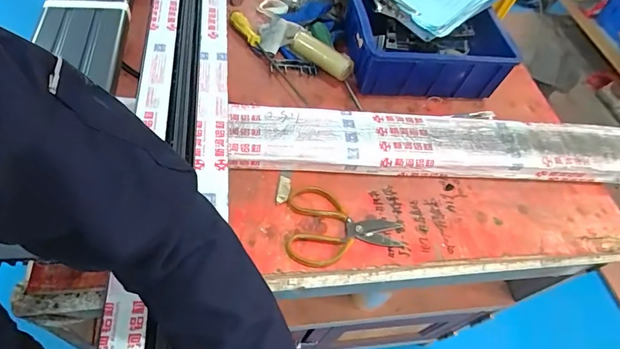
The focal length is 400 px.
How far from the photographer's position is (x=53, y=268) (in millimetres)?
488

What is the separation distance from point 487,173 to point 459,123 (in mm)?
95

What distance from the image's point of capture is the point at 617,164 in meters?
0.69

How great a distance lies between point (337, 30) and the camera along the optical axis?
82.3cm

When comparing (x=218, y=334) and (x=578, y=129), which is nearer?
(x=218, y=334)

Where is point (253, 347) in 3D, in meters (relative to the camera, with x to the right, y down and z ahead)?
(-0.049, 0.146, 0.341)

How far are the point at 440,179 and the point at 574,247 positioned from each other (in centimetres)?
22.5

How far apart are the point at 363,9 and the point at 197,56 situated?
331mm

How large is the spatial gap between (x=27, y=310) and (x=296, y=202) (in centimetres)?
37.8

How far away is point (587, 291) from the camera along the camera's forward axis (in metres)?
1.40

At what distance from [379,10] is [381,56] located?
0.12 m

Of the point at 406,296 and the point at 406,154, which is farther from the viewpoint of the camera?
the point at 406,296

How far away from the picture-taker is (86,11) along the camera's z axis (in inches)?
26.07

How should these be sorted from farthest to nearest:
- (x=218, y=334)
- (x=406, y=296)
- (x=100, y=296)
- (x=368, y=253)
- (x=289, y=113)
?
(x=406, y=296) > (x=289, y=113) > (x=368, y=253) > (x=100, y=296) > (x=218, y=334)

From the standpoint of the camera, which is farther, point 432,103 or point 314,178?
point 432,103

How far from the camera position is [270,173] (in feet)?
2.07

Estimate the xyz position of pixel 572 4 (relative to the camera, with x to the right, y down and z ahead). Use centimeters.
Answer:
(140.1, -91.6, 219.2)

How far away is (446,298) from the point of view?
2.758 feet

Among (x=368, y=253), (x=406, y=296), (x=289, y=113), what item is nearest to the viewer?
(x=368, y=253)

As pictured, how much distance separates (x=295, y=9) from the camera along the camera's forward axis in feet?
2.76

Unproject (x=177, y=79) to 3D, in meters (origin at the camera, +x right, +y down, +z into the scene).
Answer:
(-0.216, -0.154, 0.625)

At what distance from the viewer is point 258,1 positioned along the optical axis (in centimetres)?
84.8

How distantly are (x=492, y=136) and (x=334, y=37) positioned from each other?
36.4cm
